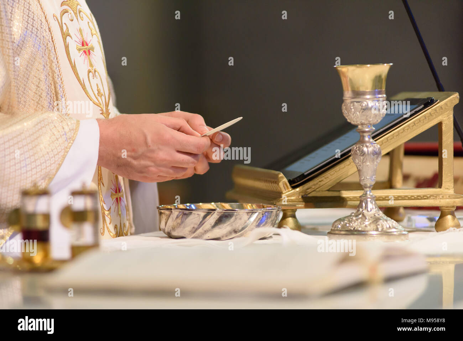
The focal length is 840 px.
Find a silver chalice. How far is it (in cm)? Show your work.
Location: (365, 151)
Opposite edges: (363, 65), (368, 238)
Apparent span = √((368 - 363)² + (238 - 65)²) = 173 px
Actual span ≈ 23.9 cm
Distance from the camera = focal length × actual span / apparent span = 840 × 23.9 / 173 = 116.0 cm
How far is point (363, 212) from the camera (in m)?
1.166
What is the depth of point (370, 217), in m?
1.158
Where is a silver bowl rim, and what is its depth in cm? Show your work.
Location: (219, 209)
Opposite edges: (157, 208), (280, 208)
Apparent span = 280 - 157 = 123 px
Actual span ≈ 16.5 cm
Distance from the camera = focal length × actual span / apparent span = 840 × 16.5 / 123 = 112.7 cm
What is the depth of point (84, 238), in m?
0.877
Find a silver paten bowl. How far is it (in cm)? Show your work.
Location: (216, 220)
Opposite edges: (159, 222), (277, 217)
Apparent span = √((277 - 159)² + (222 - 217)²) = 118 px
Actual span ≈ 15.6 cm
Distance from the camera = focal length × actual span / apparent span = 840 × 15.6 / 118 = 111.1 cm
